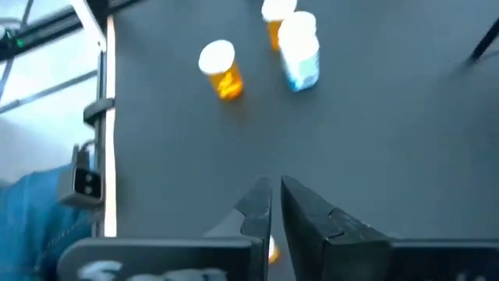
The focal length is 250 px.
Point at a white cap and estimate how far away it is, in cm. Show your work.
Position in the image: (217, 55)
Endpoints: (199, 57), (234, 57)
Apparent size = 234 - 199 = 35 px
Actual size ≈ 4.6 cm
Depth = focal length * actual size / apparent size = 250 * 4.6 / 35 = 32.9 cm
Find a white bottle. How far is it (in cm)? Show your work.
Position in the image: (299, 42)
Endpoints: (281, 53), (319, 48)
Apparent size = sqrt((319 - 281)^2 + (53 - 48)^2) = 38 px
Actual size ≈ 4.5 cm
Depth = focal length * actual size / apparent size = 250 * 4.5 / 38 = 29.6 cm
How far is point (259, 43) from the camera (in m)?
0.413
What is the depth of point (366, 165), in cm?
28.7
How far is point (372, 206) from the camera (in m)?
0.266
